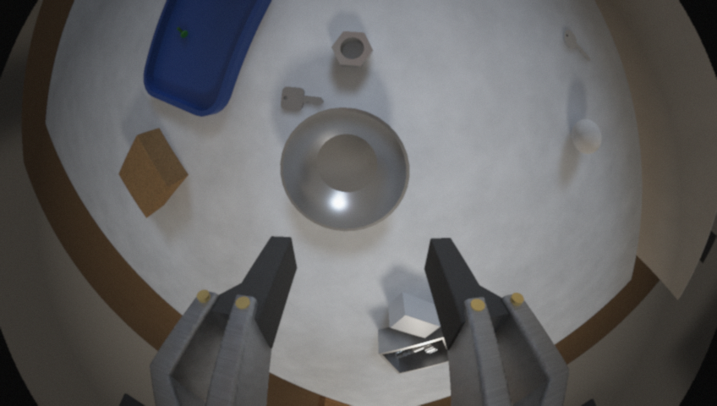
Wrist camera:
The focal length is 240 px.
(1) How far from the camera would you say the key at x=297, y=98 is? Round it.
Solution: 0.21 m
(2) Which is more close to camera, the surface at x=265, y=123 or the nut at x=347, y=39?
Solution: the nut at x=347, y=39
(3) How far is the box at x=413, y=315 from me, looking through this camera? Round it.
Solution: 0.28 m
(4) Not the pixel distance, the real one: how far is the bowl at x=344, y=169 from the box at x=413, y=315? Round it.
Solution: 0.21 m
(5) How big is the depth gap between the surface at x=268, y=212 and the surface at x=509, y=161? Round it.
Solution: 0.04 m
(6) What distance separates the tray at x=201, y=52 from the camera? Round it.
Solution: 0.18 m
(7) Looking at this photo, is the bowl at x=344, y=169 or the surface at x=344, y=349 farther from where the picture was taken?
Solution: the surface at x=344, y=349
